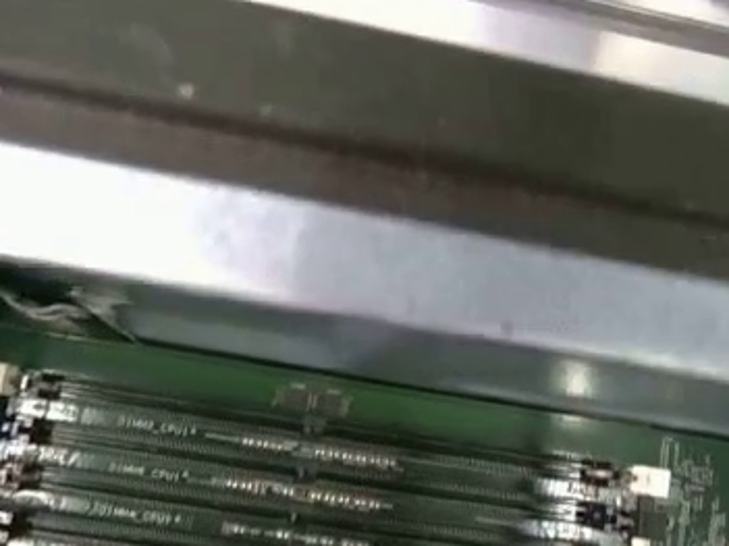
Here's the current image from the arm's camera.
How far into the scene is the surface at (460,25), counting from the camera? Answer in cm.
about 24.8 cm
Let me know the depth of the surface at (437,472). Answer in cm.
about 19.6 cm
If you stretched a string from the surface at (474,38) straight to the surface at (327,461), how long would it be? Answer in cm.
about 13.3 cm
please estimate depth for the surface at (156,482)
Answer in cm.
about 18.7 cm
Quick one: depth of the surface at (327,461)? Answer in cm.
about 19.3 cm
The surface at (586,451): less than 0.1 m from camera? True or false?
false
